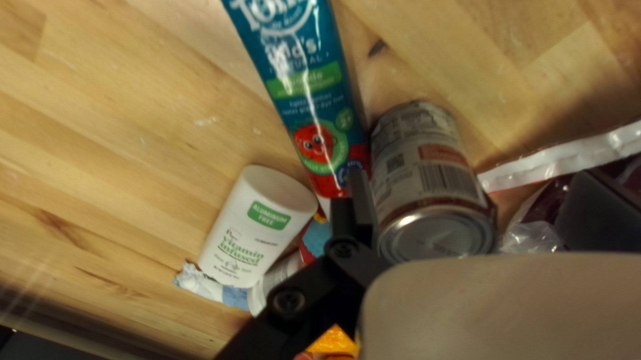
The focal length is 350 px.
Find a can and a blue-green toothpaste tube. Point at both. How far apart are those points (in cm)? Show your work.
Can: at (430, 156), depth ≈ 16.8 cm
Blue-green toothpaste tube: at (304, 87), depth ≈ 17.2 cm
Gap across the image ≈ 6.9 cm
Depth gap = 17.2 − 16.8 = 0.4 cm
Straight-line distance = √(gap across the image² + depth gap²) = √(6.9² + 0.4²) = 6.9 cm
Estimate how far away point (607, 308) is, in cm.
6.6
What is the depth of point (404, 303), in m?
0.070
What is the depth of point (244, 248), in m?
0.257
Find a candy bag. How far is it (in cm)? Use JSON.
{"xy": [565, 158], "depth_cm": 19.4}
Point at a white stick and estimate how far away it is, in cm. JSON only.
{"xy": [257, 230], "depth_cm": 24.0}
